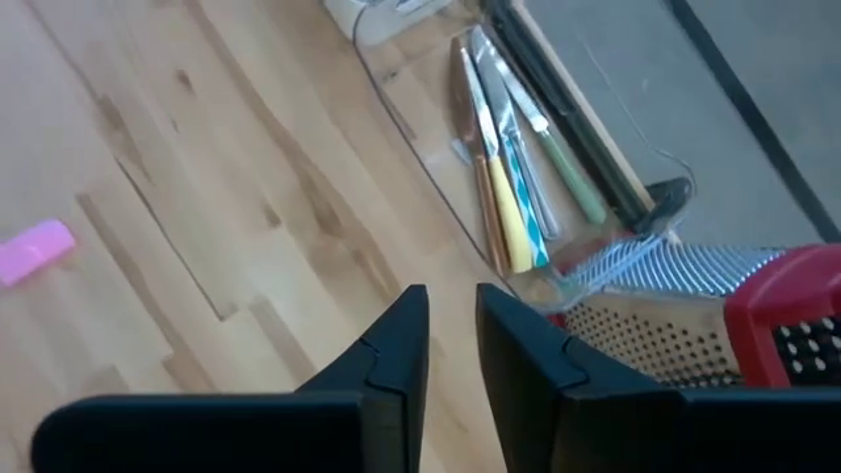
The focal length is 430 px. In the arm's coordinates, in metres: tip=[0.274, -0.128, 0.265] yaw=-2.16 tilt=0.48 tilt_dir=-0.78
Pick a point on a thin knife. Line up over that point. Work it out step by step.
Thin knife: at (486, 65)
Going straight down, the gripper lands at: (399, 290)
Gap right in the picture ≈ 0.082 m
Gap up in the picture ≈ 0.215 m
Picture right, in the arm's axes = (cos(yaw), sin(yaw)) = (cos(-2.16), sin(-2.16)) = (-0.556, -0.831)
Picture up, in the arm's axes = (-sin(yaw), cos(yaw)) = (0.831, -0.556)
Move = gap right × picture right + gap up × picture up = 0.082 × (-0.556, -0.831) + 0.215 × (0.831, -0.556) = (0.133, -0.188) m
Goal = tip + move = (0.274, -0.128) + (0.133, -0.188) = (0.407, -0.316) m
Length of the move = √(0.133² + (-0.188)²) = 0.230 m
Lined up before the move (within 0.02 m)? 0.230 ≥ 0.02, so no
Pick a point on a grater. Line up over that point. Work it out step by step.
Grater: at (714, 315)
Going straight down, the gripper lands at: (399, 290)
Gap right in the picture ≈ 0.158 m
Gap up in the picture ≈ -0.011 m
Picture right, in the arm's axes = (cos(yaw), sin(yaw)) = (cos(-2.16), sin(-2.16)) = (-0.556, -0.831)
Picture up, in the arm's axes = (-sin(yaw), cos(yaw)) = (0.831, -0.556)
Move = gap right × picture right + gap up × picture up = 0.158 × (-0.556, -0.831) + (-0.011) × (0.831, -0.556) = (-0.097, -0.125) m
Goal = tip + move = (0.274, -0.128) + (-0.097, -0.125) = (0.177, -0.253) m
Length of the move = √((-0.097)² + (-0.125)²) = 0.158 m
Lined up before the move (within 0.02 m)? 0.158 ≥ 0.02, so no
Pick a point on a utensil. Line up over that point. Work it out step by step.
Utensil: at (465, 118)
Going straight down, the gripper lands at: (399, 290)
Gap right in the picture ≈ 0.062 m
Gap up in the picture ≈ 0.161 m
Picture right, in the arm's axes = (cos(yaw), sin(yaw)) = (cos(-2.16), sin(-2.16)) = (-0.556, -0.831)
Picture up, in the arm's axes = (-sin(yaw), cos(yaw)) = (0.831, -0.556)
Move = gap right × picture right + gap up × picture up = 0.062 × (-0.556, -0.831) + 0.161 × (0.831, -0.556) = (0.099, -0.141) m
Goal = tip + move = (0.274, -0.128) + (0.099, -0.141) = (0.373, -0.269) m
Length of the move = √(0.099² + (-0.141)²) = 0.172 m
Lined up before the move (within 0.02 m)? 0.172 ≥ 0.02, so no
